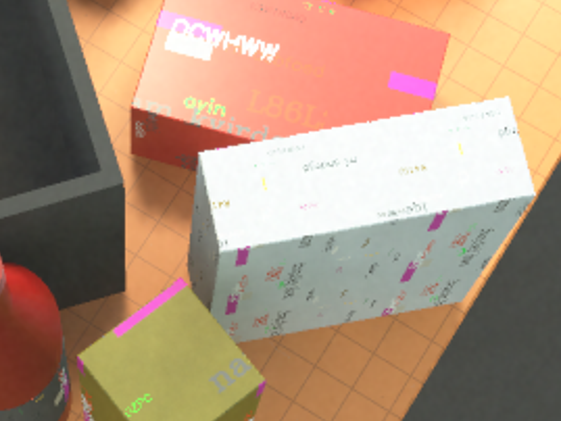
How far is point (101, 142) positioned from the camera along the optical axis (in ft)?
3.095

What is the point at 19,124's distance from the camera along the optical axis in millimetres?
1172

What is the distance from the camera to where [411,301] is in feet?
3.710

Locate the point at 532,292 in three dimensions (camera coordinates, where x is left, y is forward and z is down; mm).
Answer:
(-276, 2002, 91)

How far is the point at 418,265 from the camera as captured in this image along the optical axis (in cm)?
104.6

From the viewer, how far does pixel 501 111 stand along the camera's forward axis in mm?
966

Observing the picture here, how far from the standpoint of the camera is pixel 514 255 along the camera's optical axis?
2014mm

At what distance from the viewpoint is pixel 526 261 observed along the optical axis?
6.604 feet

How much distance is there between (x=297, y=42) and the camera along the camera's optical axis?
3.655ft

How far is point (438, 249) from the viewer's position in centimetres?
101.9

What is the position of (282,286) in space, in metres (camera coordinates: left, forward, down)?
(-0.001, 1.026, 0.043)

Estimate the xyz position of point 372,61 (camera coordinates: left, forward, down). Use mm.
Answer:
(-56, 1114, -92)
